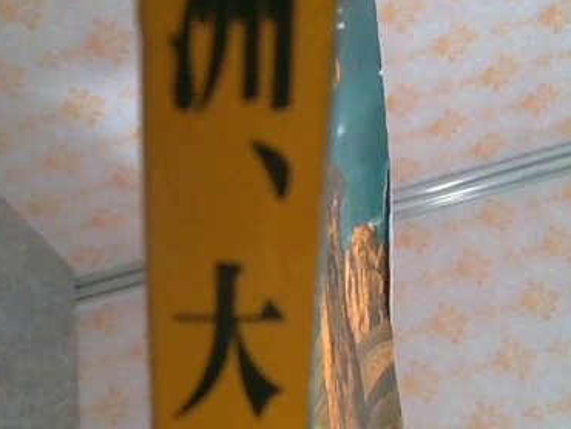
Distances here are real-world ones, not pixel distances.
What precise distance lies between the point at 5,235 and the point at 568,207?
2.586 feet

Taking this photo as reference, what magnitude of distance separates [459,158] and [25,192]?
2.019 ft

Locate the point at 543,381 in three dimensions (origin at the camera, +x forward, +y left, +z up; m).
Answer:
(0.801, -0.327, -0.214)

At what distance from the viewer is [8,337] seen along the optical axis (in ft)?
2.223

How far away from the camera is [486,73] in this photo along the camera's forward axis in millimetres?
790

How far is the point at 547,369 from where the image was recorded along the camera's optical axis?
809 mm

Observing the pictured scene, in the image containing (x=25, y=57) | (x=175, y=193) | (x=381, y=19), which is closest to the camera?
(x=175, y=193)

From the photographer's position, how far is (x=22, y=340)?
2.314 feet

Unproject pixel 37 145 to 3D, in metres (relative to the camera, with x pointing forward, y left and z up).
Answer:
(0.706, 0.298, 0.083)

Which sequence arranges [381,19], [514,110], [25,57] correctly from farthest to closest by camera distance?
1. [514,110]
2. [381,19]
3. [25,57]

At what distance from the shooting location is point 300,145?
4.0 cm

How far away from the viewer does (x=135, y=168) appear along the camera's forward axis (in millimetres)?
781

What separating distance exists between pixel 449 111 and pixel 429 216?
18.0 cm

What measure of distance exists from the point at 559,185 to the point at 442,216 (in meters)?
0.177

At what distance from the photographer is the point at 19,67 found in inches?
24.12

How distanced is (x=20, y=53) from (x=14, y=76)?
0.101 ft

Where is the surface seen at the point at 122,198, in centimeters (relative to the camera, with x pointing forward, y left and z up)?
(82.1, 22.5, 2.2)

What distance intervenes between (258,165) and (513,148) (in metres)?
0.961

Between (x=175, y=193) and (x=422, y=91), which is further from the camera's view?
(x=422, y=91)

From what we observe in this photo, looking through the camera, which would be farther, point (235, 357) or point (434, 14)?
point (434, 14)

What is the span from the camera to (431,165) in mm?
921

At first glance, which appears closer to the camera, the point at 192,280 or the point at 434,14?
the point at 192,280

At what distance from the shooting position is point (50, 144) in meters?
0.709
